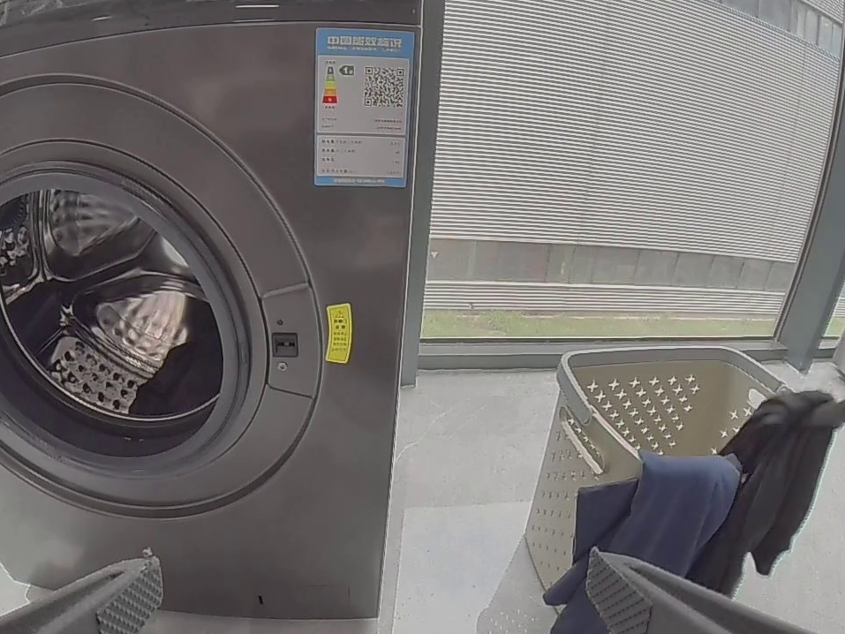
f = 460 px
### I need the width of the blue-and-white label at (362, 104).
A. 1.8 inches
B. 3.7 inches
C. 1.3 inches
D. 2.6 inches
D. 2.6 inches

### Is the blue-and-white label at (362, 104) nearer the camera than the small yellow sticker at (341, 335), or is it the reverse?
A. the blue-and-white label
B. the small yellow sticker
A. the blue-and-white label

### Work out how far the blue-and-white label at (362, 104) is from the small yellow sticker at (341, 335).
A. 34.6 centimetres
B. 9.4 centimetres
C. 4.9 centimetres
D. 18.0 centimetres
D. 18.0 centimetres

